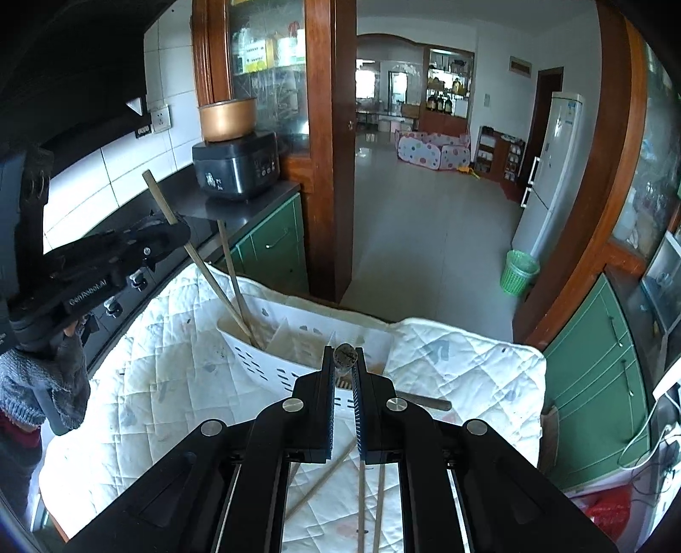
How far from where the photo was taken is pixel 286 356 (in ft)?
0.983

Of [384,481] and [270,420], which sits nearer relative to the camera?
[270,420]

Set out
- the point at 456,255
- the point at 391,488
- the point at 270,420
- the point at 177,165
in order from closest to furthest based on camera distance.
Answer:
1. the point at 270,420
2. the point at 391,488
3. the point at 177,165
4. the point at 456,255

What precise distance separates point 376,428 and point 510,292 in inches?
76.75

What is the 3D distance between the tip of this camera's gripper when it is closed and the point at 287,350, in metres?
0.189

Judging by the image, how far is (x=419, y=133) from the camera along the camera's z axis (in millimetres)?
3451

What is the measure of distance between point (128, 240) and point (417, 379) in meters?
0.395

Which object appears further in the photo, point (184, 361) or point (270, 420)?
point (184, 361)

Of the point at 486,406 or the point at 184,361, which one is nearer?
the point at 486,406

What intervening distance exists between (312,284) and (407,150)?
3.014 meters

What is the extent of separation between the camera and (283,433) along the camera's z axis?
64 mm

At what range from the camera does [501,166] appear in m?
3.091

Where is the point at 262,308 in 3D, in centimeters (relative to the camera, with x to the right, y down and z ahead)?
(-9.5, 2.3, 31.4)

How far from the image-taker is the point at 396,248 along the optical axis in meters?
1.963

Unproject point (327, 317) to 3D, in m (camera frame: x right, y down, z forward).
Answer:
(-0.012, 0.030, 0.285)

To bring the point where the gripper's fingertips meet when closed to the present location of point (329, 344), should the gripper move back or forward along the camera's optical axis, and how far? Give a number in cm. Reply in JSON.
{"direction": "forward", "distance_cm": 17.5}

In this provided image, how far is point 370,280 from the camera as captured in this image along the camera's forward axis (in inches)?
67.15

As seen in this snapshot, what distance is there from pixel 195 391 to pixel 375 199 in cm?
252.0

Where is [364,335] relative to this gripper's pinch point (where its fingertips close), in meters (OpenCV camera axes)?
(0.026, 0.013, 0.151)

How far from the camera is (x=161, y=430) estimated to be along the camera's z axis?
0.977ft

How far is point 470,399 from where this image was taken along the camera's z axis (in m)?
0.337

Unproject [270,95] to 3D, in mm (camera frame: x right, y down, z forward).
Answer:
(-282, -794, 827)

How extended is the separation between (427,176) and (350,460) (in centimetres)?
351.2

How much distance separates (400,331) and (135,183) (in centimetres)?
109.3

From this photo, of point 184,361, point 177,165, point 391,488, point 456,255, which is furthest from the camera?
point 456,255

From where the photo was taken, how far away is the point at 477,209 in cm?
251.4

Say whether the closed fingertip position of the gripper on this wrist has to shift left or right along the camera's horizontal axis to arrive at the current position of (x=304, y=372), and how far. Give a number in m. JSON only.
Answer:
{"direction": "left", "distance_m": 0.036}
